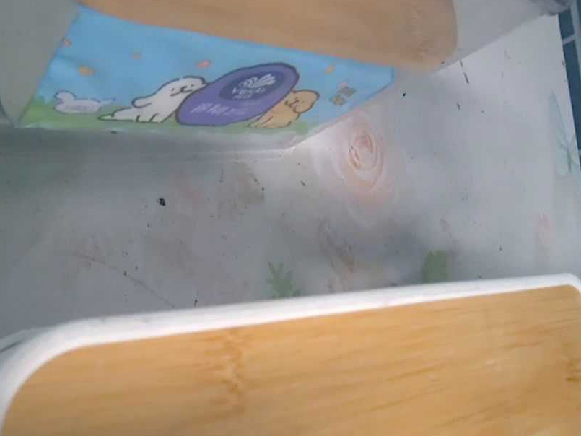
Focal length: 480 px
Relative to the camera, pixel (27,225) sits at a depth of 6 inches.
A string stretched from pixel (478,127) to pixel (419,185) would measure 5 inches.
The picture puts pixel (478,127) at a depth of 17 inches.
